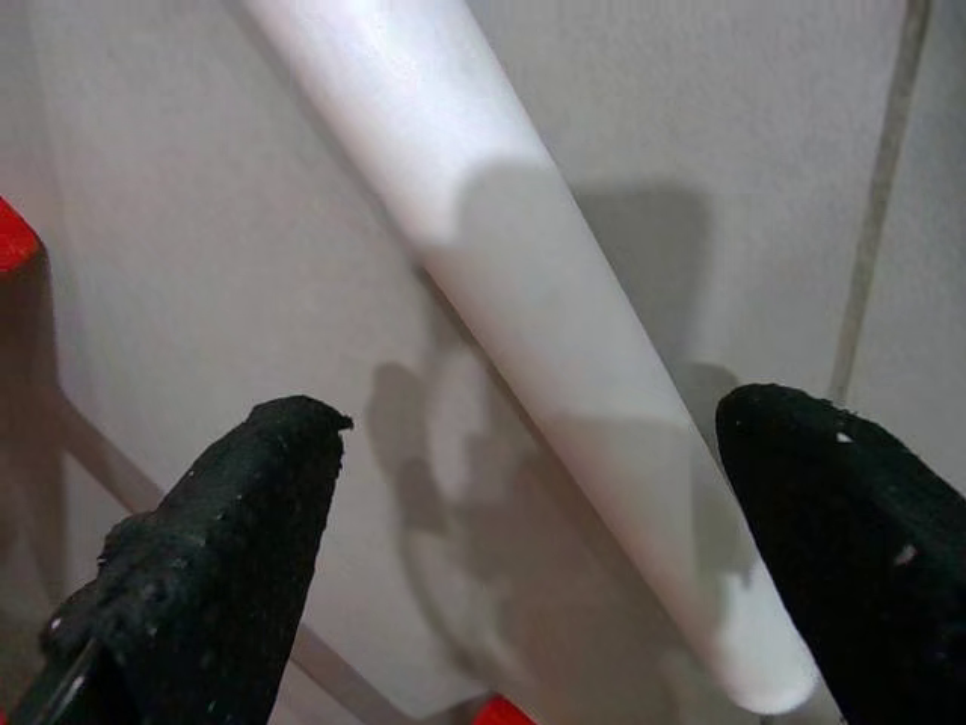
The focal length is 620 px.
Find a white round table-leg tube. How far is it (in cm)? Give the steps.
Position in the image: (512, 286)
Edge pixels: (497, 369), (620, 285)
Span in the image = √((620 − 497)² + (369 − 285)²) = 149 px
Actual span ≈ 3.0 cm
Depth = focal length × actual span ÷ span in the image = 620 × 3.0 ÷ 149 = 12.5 cm
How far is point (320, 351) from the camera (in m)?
0.180
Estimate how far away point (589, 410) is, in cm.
12.2
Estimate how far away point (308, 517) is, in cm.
8.5
